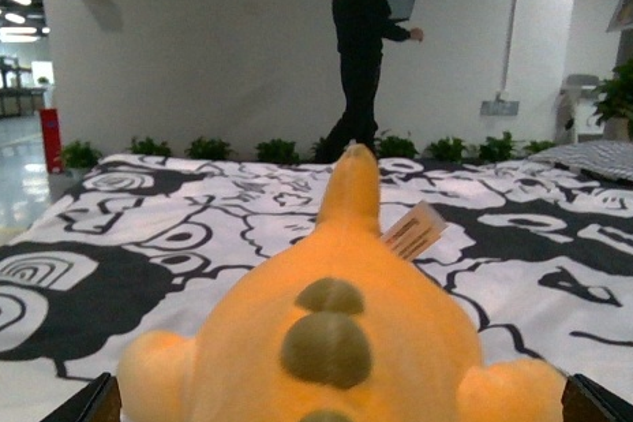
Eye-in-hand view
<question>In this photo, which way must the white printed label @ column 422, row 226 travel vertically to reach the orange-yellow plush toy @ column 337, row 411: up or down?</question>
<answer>down</answer>
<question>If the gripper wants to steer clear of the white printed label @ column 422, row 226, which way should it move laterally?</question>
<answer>left</answer>
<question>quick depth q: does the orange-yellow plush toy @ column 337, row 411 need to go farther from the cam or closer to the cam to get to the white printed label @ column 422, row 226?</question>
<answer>farther</answer>
